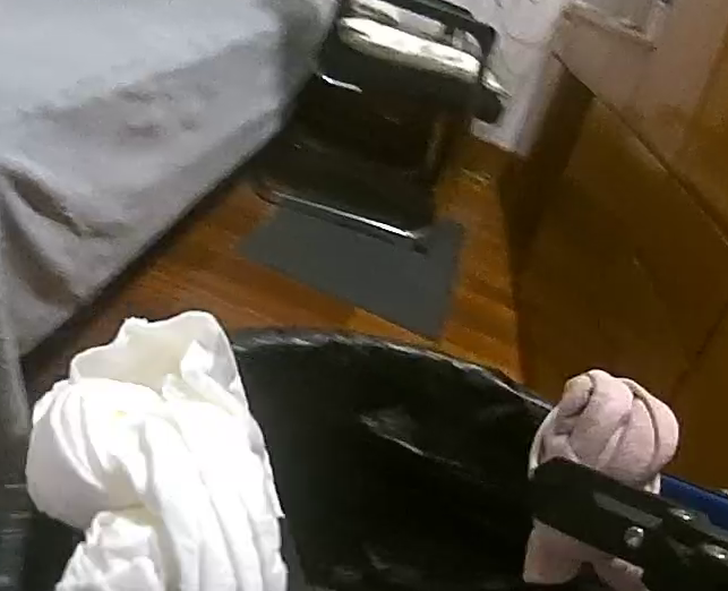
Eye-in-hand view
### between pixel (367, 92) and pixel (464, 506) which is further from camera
pixel (367, 92)

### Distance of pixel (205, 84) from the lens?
About 124 centimetres from the camera.

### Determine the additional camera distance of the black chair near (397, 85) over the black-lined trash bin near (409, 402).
124 centimetres farther.

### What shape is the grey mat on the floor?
Roughly rectangular

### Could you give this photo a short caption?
Crumpled white and pink fabric in a bedroom

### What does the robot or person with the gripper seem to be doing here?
Handling fabric items over a black container

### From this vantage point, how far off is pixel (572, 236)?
The camera is 152 centimetres from pixel (572, 236).

